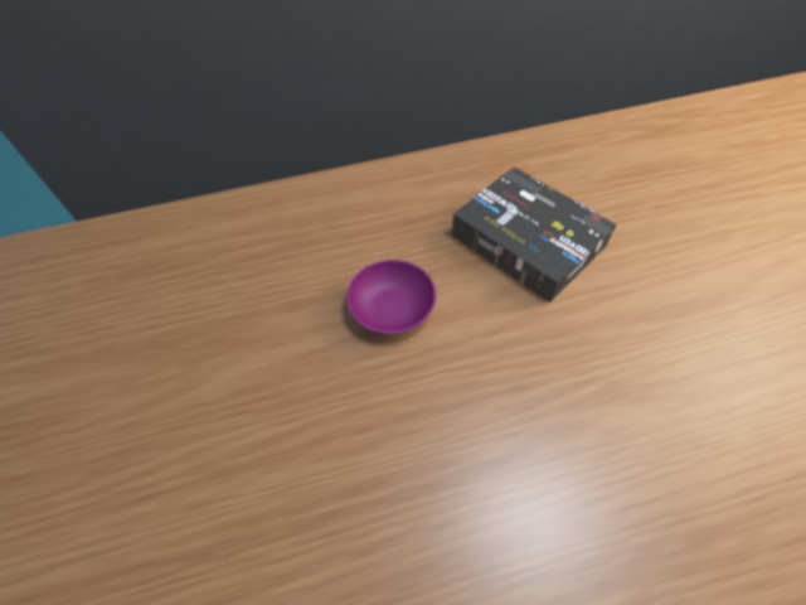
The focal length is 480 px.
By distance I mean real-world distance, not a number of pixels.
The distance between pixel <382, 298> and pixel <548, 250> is 20cm.
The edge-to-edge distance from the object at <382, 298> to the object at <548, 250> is 8cm.
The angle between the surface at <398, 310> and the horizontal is 0 deg.
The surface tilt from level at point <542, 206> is 0 deg.
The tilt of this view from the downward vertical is 34 deg.
